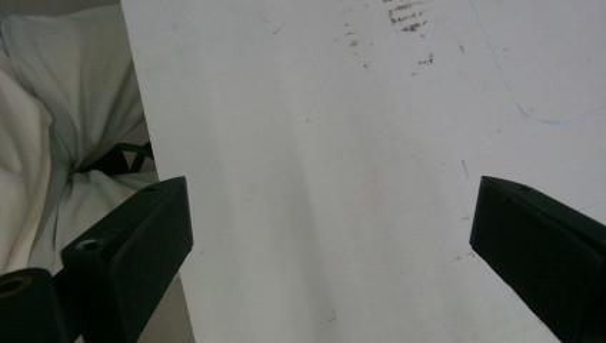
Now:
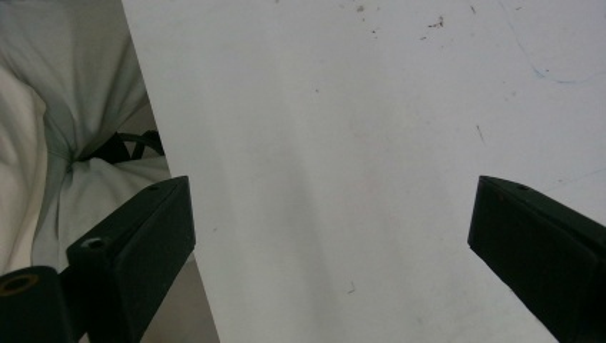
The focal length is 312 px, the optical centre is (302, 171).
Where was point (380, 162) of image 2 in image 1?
[367, 192]
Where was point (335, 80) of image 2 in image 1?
[326, 111]
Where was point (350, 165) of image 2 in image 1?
[338, 194]
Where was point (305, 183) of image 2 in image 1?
[293, 210]
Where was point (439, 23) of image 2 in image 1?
[429, 60]
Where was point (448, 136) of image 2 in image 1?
[433, 169]
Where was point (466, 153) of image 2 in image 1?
[450, 187]
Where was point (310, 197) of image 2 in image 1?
[298, 224]
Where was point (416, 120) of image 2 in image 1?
[403, 153]
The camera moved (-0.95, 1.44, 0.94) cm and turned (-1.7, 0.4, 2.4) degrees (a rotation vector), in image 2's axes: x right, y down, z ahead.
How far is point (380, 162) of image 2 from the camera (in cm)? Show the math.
Same point in image 1: (367, 192)
Lens distortion: small
With the camera's turn undone = (367, 192) rotated by (1.7, -0.4, -2.4) degrees = (365, 180)
Disparity in y = 180 − 162 = 18 px
Pixels from centre = 180 − 171 = 9 px
Depth = (focal length × move down − pixels from centre × move ahead) / disparity = (312 × 1.44 − 9 × 0.94) / 18 = (449.28 − 8.46) / 18 = 440.82 / 18 = 24.5 cm
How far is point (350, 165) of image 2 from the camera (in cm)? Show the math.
Same point in image 1: (338, 194)
Lens distortion: small
With the camera's turn undone = (338, 194) rotated by (1.7, -0.4, -2.4) degrees = (336, 183)
Disparity in y = 183 − 165 = 18 px
Pixels from centre = 183 − 171 = 12 px
Depth = (focal length × move down − pixels from centre × move ahead) / disparity = (312 × 1.44 − 12 × 0.94) / 18 = (449.28 − 11.28) / 18 = 438 / 18 = 24.3 cm
